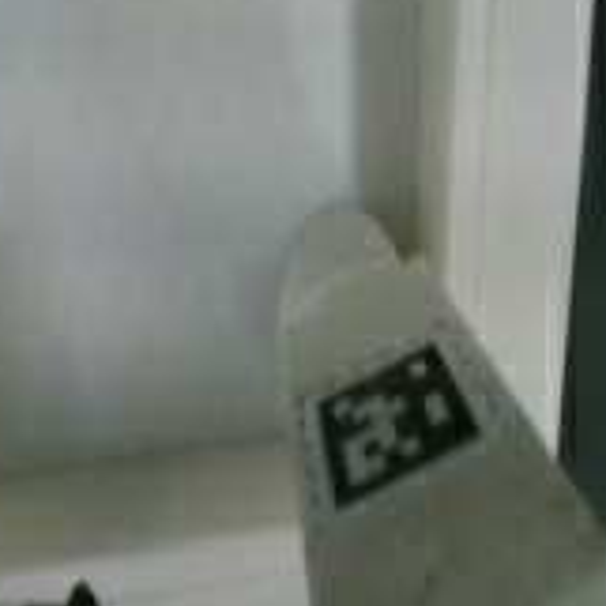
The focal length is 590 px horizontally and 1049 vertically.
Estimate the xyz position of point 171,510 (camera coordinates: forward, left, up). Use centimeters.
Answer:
(14.5, 3.2, -2.9)

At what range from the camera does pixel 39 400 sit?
152mm

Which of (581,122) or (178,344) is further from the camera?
(178,344)

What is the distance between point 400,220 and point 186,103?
0.181 ft

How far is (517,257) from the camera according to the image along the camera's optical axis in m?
0.129

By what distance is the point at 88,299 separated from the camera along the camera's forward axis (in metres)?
0.148

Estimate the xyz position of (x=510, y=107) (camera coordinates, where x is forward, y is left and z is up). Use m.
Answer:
(0.122, -0.043, 0.023)

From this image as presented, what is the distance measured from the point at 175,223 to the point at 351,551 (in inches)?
3.33

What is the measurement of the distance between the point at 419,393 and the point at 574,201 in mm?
57

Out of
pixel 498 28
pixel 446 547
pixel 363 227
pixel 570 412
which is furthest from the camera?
pixel 570 412

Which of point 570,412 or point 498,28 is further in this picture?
point 570,412

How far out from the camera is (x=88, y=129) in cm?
14.0

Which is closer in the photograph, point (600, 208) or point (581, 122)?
point (581, 122)

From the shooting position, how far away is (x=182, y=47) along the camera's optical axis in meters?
0.138

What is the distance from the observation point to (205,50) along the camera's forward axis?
139mm

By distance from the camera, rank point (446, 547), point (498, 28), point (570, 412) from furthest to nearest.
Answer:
point (570, 412) → point (498, 28) → point (446, 547)

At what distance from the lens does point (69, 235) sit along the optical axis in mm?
145

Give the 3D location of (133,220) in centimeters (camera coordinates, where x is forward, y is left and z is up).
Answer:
(14.5, 4.1, 1.1)

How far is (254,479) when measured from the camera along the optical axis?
15.0 centimetres

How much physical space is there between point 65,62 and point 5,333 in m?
0.042

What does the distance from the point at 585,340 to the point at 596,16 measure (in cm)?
4.9

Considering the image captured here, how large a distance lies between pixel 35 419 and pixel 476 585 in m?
0.123

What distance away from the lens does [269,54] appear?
141mm
